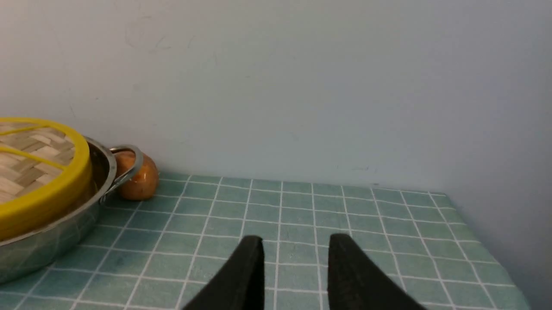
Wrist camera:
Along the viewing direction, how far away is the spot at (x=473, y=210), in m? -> I'd estimate 0.636 metres.
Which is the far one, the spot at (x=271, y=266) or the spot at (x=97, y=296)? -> The spot at (x=271, y=266) lies farther out.
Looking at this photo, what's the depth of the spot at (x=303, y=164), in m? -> Somewhere near 0.593 metres.
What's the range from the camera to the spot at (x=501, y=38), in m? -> Close to 0.494 metres.
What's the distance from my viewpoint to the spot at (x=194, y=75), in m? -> Somewhere near 0.525 metres.
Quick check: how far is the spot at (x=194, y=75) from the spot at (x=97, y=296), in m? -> Just about 0.292 metres.
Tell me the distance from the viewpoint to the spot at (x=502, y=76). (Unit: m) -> About 0.520 metres.
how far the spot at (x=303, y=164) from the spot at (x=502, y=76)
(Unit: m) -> 0.293 metres or so.
